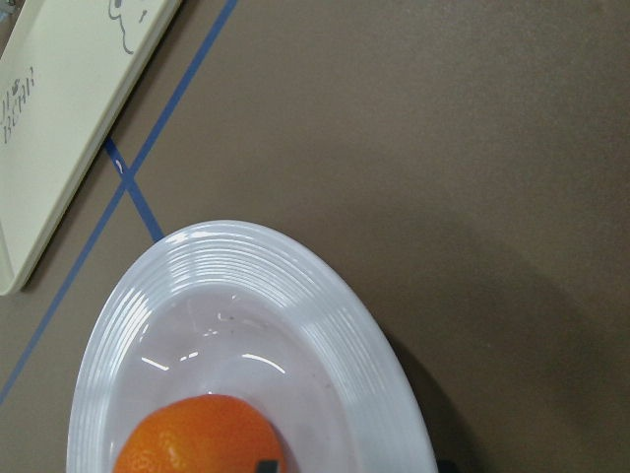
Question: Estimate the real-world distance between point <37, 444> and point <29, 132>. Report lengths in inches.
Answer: 11.5 inches

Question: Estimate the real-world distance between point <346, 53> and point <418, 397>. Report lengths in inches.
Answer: 6.3 inches

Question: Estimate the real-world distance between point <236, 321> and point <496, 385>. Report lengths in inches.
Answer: 4.3 inches

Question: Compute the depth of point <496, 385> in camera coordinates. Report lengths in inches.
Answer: 6.2 inches

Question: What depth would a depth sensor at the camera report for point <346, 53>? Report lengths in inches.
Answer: 8.7 inches

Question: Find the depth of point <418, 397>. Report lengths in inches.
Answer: 6.8 inches

